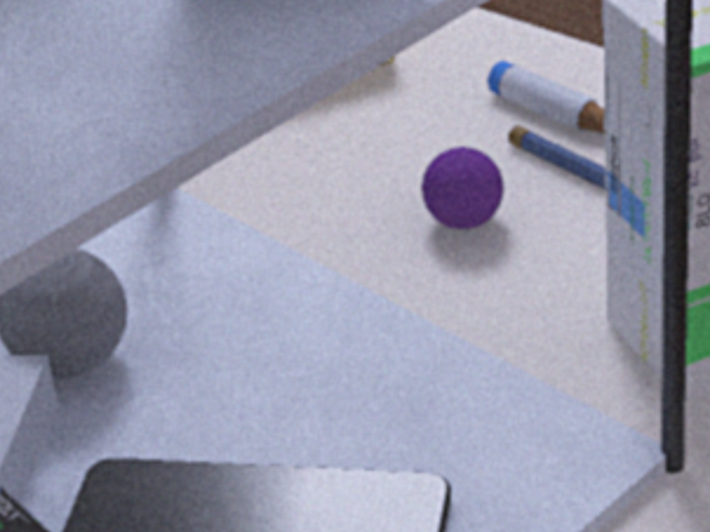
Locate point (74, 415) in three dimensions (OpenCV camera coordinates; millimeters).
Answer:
(-120, 64, 879)

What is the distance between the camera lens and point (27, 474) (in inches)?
33.23

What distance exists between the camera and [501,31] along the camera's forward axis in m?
1.124

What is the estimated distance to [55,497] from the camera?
0.838 m

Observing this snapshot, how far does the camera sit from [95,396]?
2.912 ft

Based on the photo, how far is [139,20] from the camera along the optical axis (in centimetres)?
61.2

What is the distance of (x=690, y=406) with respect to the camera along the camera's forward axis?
0.862 metres

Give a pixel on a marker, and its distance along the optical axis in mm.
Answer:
[546, 97], 1039 mm

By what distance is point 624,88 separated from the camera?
2.692ft

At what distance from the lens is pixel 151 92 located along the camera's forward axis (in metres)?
0.578

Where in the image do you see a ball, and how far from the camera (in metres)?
(461,187), 0.951 metres
